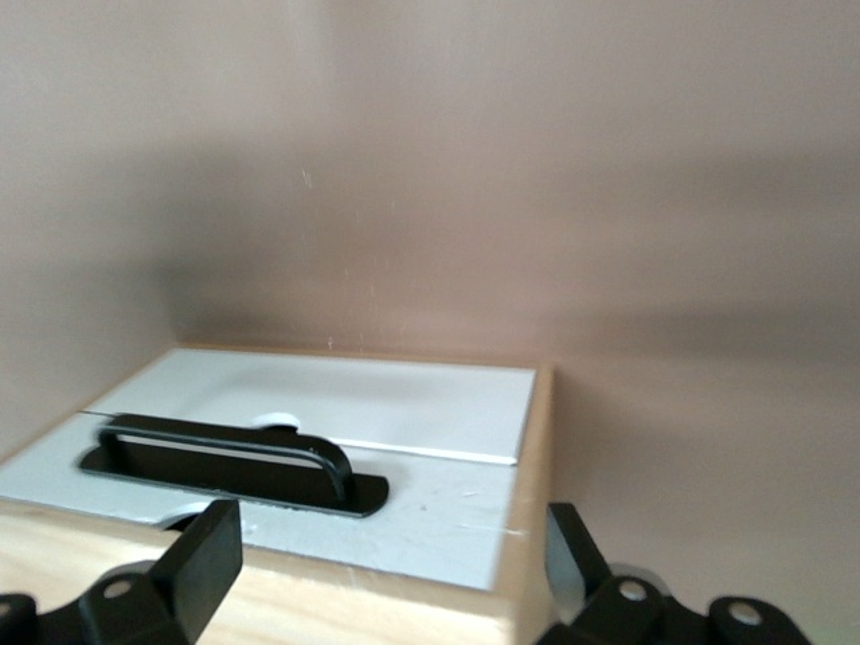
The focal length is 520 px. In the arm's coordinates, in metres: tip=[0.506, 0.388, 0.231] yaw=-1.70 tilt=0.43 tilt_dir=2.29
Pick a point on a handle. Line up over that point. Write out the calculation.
Handle: pixel (230, 462)
Going straight down, the gripper lands at: (510, 276)
Offset right in the image ≈ -0.134 m
Offset up in the image ≈ -0.074 m
Image right, in the arm's axes = (cos(yaw), sin(yaw)) = (cos(-1.70), sin(-1.70)) = (-0.129, -0.992)
Image up, in the arm's axes = (-sin(yaw), cos(yaw)) = (0.992, -0.129)
Move = offset right × image right + offset up × image up = -0.134 × (-0.129, -0.992) + (-0.074) × (0.992, -0.129) = (-0.056, 0.142) m
Goal = tip + move = (0.506, 0.388) + (-0.056, 0.142) = (0.450, 0.530) m
Length of the move = √((-0.056)² + 0.142²) = 0.153 m
Lined up before moving (within 0.02 m)? 0.153 ≥ 0.02, so no
